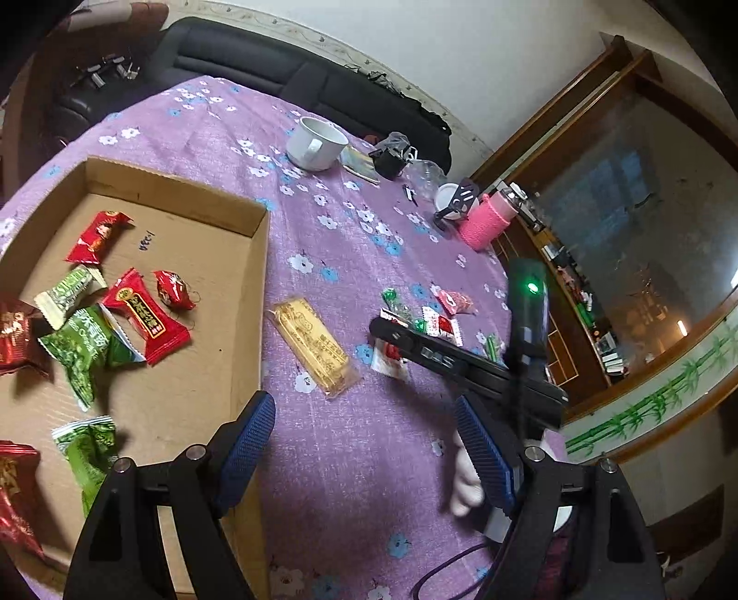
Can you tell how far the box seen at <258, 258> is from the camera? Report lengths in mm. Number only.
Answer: 209
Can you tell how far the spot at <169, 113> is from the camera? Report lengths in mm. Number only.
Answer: 262
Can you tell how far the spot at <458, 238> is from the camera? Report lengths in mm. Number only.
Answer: 607
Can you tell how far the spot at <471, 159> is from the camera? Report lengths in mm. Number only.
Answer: 1699
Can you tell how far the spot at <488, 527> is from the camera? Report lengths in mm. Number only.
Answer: 163
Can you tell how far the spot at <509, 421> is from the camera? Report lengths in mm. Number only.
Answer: 159
